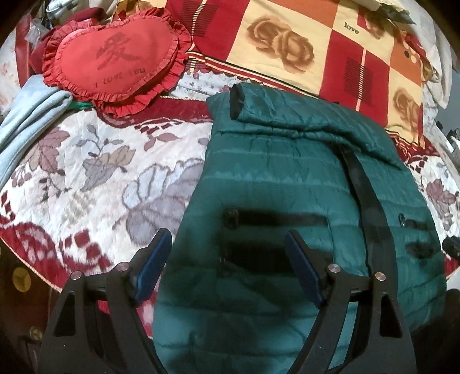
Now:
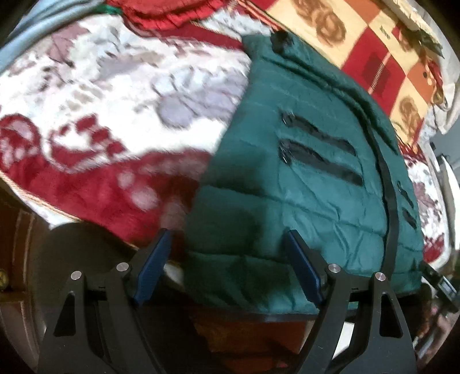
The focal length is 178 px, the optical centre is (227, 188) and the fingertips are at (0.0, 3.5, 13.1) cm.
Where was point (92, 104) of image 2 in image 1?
[83, 217]
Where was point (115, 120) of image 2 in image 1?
[101, 237]
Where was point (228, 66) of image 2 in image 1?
[186, 155]
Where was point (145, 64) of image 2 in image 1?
[117, 170]
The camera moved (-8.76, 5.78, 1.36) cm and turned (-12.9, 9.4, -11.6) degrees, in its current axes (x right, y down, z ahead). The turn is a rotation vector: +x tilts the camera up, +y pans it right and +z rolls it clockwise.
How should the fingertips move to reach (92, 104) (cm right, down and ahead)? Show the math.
Match in image 1: (83, 217)
Lens distortion: too large to triangulate
Depth ≈ 15.0 cm
Right of the camera ≈ -16.4 cm
Down from the camera ≈ -10.3 cm
Offset = (right, down, depth) - fingertips = (-16.4, -10.3, 15.0) - (0.0, 3.5, 13.1) = (-16.4, -13.8, 1.9) cm
Between the fingers? no
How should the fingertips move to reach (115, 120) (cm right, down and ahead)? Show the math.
Match in image 1: (101, 237)
Lens distortion: too large to triangulate
Depth ≈ 14.8 cm
Right of the camera ≈ -11.6 cm
Down from the camera ≈ -7.1 cm
Offset = (right, down, depth) - fingertips = (-11.6, -7.1, 14.8) - (0.0, 3.5, 13.1) = (-11.6, -10.6, 1.7) cm
Between the fingers? no
